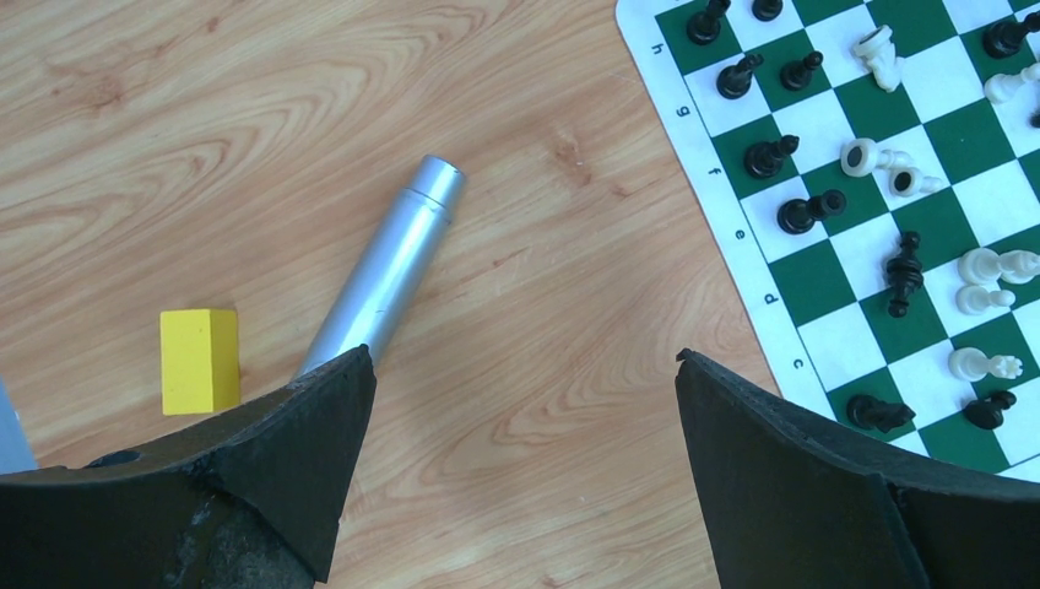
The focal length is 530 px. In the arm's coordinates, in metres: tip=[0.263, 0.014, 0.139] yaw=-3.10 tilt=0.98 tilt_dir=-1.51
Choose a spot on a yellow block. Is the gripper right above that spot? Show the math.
Yellow block: pixel (196, 330)
Spot straight below the gripper: (532, 355)
Error right in the picture ~ -0.162 m
Error up in the picture ~ 0.010 m
Picture right, in the arm's axes = (cos(yaw), sin(yaw)) = (cos(-3.10), sin(-3.10)) = (-0.999, -0.042)
Picture up, in the arm's axes = (-sin(yaw), cos(yaw)) = (0.042, -0.999)
Move = error right * picture right + error up * picture up = -0.162 * (-0.999, -0.042) + 0.010 * (0.042, -0.999) = (0.162, -0.003) m
New position = tip + move = (0.263, 0.014) + (0.162, -0.003) = (0.425, 0.011) m
Distance to move = sqrt(0.162**2 + (-0.003)**2) = 0.162 m
Lined up (within 0.02 m)? 0.162 >= 0.02, so no
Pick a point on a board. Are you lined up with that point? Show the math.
Board: pixel (843, 350)
Spot straight below the gripper: (532, 355)
Error right in the picture ~ 0.163 m
Error up in the picture ~ 0.003 m
Picture right, in the arm's axes = (cos(yaw), sin(yaw)) = (cos(-3.10), sin(-3.10)) = (-0.999, -0.042)
Picture up, in the arm's axes = (-sin(yaw), cos(yaw)) = (0.042, -0.999)
Move = error right * picture right + error up * picture up = 0.163 * (-0.999, -0.042) + 0.003 * (0.042, -0.999) = (-0.163, -0.010) m
New position = tip + move = (0.263, 0.014) + (-0.163, -0.010) = (0.100, 0.004) m
Distance to move = sqrt((-0.163)**2 + (-0.010)**2) = 0.163 m
Lined up (within 0.02 m)? 0.163 >= 0.02, so no
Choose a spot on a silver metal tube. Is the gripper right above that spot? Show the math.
Silver metal tube: pixel (377, 293)
Spot straight below the gripper: (532, 355)
Error right in the picture ~ -0.074 m
Error up in the picture ~ 0.028 m
Picture right, in the arm's axes = (cos(yaw), sin(yaw)) = (cos(-3.10), sin(-3.10)) = (-0.999, -0.042)
Picture up, in the arm's axes = (-sin(yaw), cos(yaw)) = (0.042, -0.999)
Move = error right * picture right + error up * picture up = -0.074 * (-0.999, -0.042) + 0.028 * (0.042, -0.999) = (0.075, -0.025) m
New position = tip + move = (0.263, 0.014) + (0.075, -0.025) = (0.338, -0.011) m
Distance to move = sqrt(0.075**2 + (-0.025)**2) = 0.079 m
Lined up (within 0.02 m)? 0.079 >= 0.02, so no
